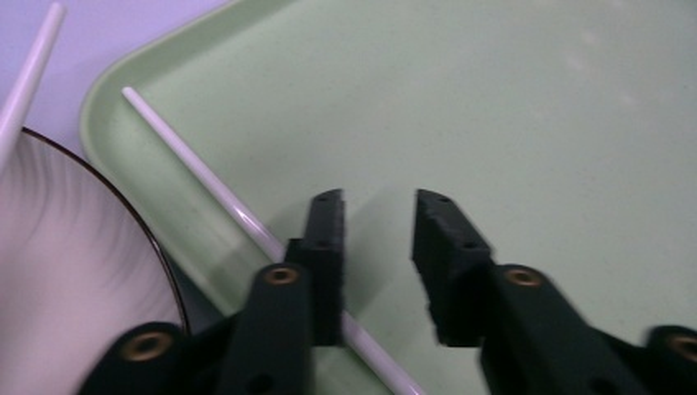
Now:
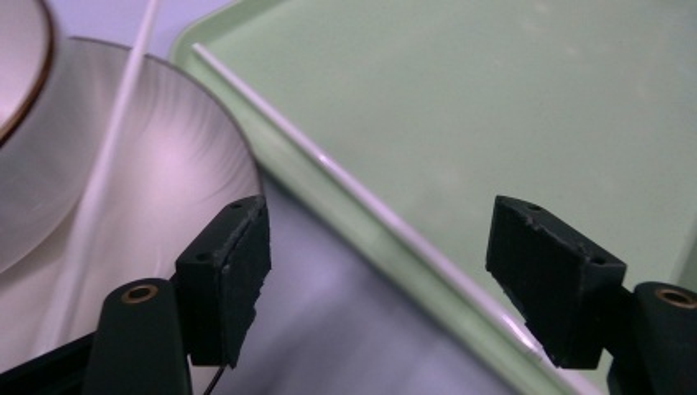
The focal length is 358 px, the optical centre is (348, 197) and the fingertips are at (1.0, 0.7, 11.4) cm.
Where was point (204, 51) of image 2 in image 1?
[137, 98]
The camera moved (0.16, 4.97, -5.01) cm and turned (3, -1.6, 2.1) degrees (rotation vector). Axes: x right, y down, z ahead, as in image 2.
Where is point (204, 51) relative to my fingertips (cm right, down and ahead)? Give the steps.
In image 1: (137, 98)
Lens distortion: small
Without the rotation = (137, 98) rotated by (-3, 1.6, -2.1) degrees = (150, 127)
Parallax in y = 127 - 51 = 76 px
Pixels from centre = 127 - 197 = -70 px
Depth = (focal length * move down - pixels from centre * move ahead) / parallax = (358 * 4.97 - (-70) * (-5.01)) / 76 = (1779.26 - 350.7) / 76 = 1428.56 / 76 = 18.8 cm
Right of the camera = (x - centre x) * depth / focal length = (204 - 348) * 18.8 / 358 = -7.6 cm
Down from the camera = (y - centre y) * depth / focal length = (51 - 197) * 18.8 / 358 = -7.7 cm
From the fingertips = (right, down, depth) - fingertips = (-7.6, -7.7, 18.8) - (1.0, 0.7, 11.4) = (-8.6, -8.4, 7.4) cm
Would the fingertips close on that exact spot? no
